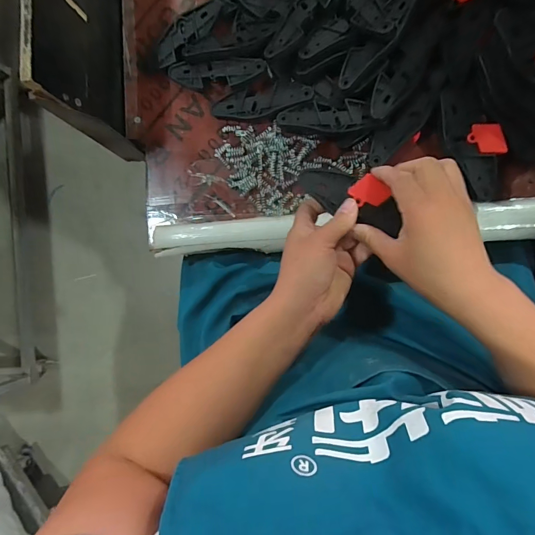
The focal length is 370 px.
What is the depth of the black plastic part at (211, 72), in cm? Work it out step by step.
Edge pixels: (168, 75), (266, 68)
Actual size: about 12.1 cm
Size in the image = sqrt((266 - 168)^2 + (75 - 68)^2) = 98 px
Depth = focal length * actual size / size in the image = 370 * 12.1 / 98 = 45.7 cm
